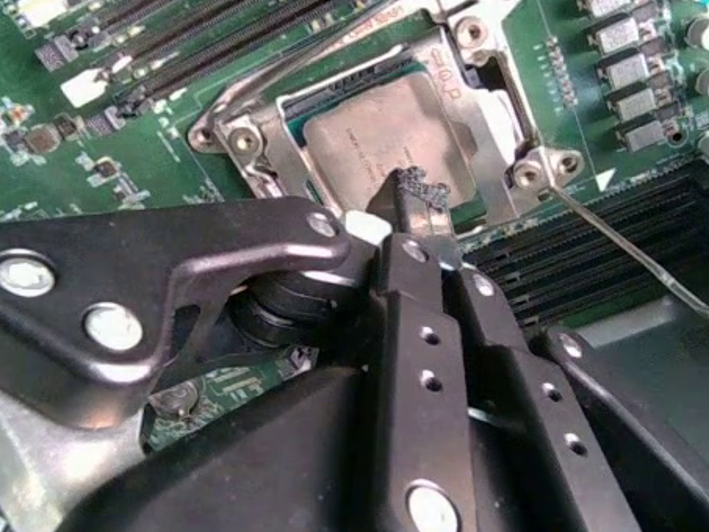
In this image, the depth of pixel (x=249, y=154) is roughly 17.8 cm.
The z-distance from the camera to pixel (x=316, y=127) is 17.2 cm.
The distance between the camera and pixel (x=17, y=52) comes out to 17.0 cm.
